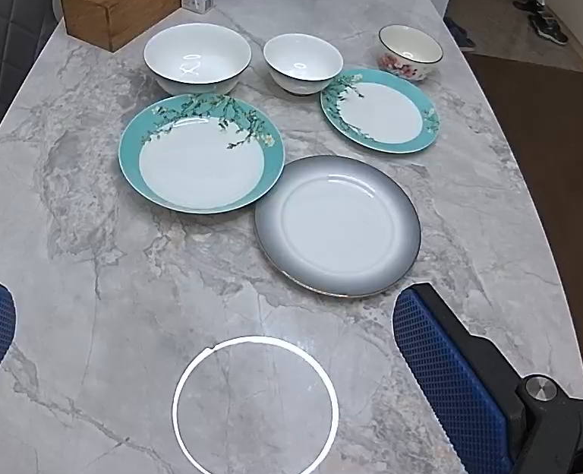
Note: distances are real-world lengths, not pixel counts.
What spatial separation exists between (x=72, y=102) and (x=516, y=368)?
2.294ft

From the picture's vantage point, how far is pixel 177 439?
404 millimetres

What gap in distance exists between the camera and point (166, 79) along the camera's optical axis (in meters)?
0.596

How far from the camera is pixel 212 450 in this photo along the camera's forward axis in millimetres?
404

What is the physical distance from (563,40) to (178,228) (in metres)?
3.346

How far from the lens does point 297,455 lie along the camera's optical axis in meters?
0.414

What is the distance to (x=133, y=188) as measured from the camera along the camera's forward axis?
55.5 centimetres

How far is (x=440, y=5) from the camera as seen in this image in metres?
2.135

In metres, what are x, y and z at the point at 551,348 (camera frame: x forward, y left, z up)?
(0.513, -0.327, -0.149)

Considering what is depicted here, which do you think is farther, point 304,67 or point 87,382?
point 304,67

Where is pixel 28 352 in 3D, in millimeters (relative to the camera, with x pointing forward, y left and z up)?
(417, 258, -128)

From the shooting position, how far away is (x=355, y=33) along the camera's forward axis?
2.733ft

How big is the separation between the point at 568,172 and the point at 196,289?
2.063 m

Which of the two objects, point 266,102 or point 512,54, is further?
point 512,54

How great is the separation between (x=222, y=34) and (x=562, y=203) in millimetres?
1748

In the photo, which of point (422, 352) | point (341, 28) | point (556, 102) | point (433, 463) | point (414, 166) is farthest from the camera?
point (556, 102)

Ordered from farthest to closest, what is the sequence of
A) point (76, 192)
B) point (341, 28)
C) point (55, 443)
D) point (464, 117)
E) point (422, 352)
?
point (341, 28) → point (464, 117) → point (76, 192) → point (55, 443) → point (422, 352)

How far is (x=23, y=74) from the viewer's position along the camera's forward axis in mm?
926

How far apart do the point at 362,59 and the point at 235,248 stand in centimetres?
45.2

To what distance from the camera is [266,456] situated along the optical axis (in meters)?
0.409

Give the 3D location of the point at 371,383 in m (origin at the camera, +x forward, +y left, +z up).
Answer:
(0.466, -0.086, -0.152)

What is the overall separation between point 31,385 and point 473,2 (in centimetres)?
339.3

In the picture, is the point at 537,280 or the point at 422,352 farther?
the point at 537,280
